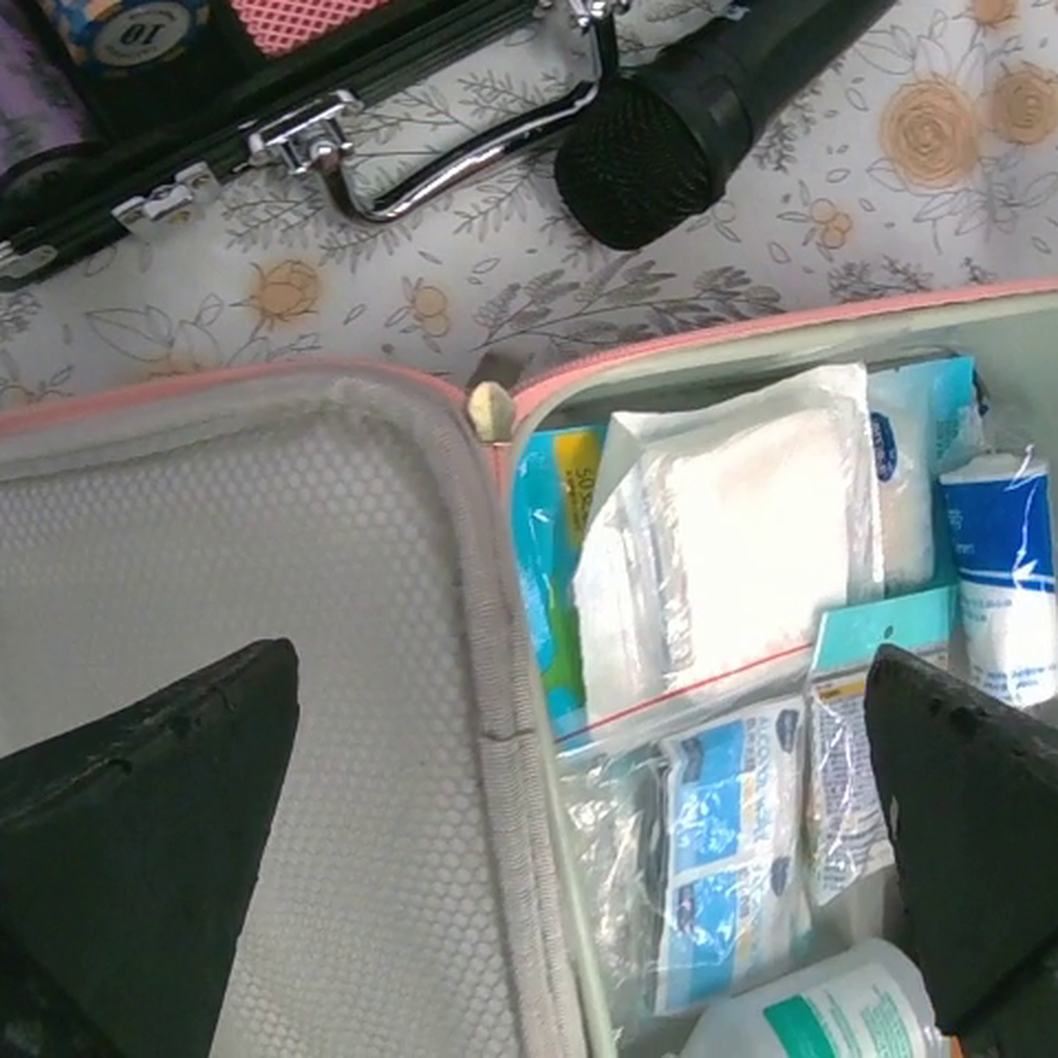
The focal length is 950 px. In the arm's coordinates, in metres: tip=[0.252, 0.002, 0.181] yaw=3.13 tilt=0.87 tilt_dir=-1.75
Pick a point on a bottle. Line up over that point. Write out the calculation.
Bottle: pixel (851, 1008)
Spot straight below the gripper: (475, 585)
Gap right in the image ≈ 0.109 m
Gap up in the image ≈ -0.126 m
Image right, in the arm's axes = (cos(yaw), sin(yaw)) = (cos(3.13), sin(3.13)) = (-1.000, 0.012)
Image up, in the arm's axes = (-sin(yaw), cos(yaw)) = (-0.012, -1.000)
Move = gap right * image right + gap up * image up = 0.109 * (-1.000, 0.012) + (-0.126) * (-0.012, -1.000) = (-0.107, 0.127) m
Goal = tip + move = (0.252, 0.002) + (-0.107, 0.127) = (0.145, 0.129) m
Length of the move = sqrt((-0.107)^2 + 0.127^2) = 0.166 m
Lined up before the move (within 0.02 m)? 0.166 >= 0.02, so no
